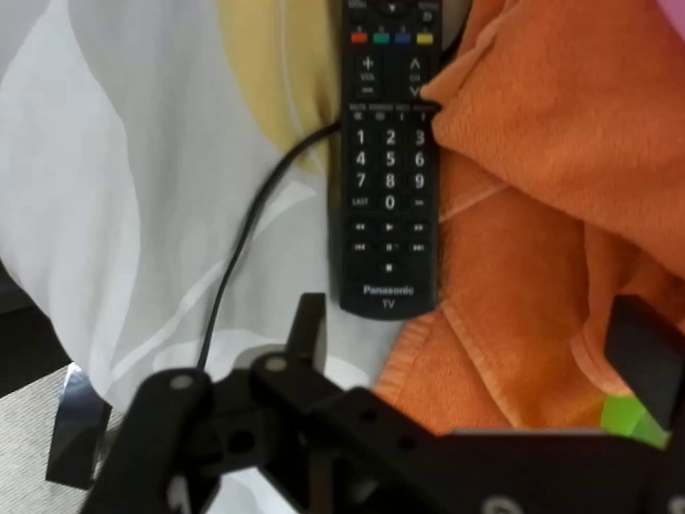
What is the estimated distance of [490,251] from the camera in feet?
0.865

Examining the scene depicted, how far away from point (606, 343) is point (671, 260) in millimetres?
95

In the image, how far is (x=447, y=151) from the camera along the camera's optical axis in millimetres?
262

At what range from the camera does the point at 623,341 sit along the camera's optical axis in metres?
0.148

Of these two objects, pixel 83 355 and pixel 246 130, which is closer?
pixel 246 130

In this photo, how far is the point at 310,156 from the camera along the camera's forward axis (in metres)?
0.266

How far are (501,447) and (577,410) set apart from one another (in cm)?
20.2

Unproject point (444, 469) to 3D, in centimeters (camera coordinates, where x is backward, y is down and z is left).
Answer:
(-7.5, 3.1, -1.5)

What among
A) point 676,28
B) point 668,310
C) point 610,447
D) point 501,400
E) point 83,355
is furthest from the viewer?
point 83,355

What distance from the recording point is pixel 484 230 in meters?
0.264

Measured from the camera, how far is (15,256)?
285 mm

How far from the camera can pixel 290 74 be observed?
0.257 meters

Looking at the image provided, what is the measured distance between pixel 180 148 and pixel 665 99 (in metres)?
0.219

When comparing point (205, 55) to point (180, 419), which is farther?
point (205, 55)

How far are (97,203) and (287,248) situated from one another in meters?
0.099

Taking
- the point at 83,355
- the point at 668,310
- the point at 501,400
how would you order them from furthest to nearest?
the point at 83,355, the point at 501,400, the point at 668,310

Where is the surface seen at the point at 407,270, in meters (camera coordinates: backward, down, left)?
(-0.259, 0.007, -0.033)

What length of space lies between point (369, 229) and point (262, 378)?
0.508ft

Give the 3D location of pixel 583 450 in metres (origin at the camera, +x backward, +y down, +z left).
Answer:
(-0.090, 0.034, -0.042)

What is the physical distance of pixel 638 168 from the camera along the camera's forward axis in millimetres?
211

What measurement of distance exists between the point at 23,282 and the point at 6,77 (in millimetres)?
105

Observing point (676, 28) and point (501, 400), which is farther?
point (501, 400)

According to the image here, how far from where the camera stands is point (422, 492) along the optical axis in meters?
0.071
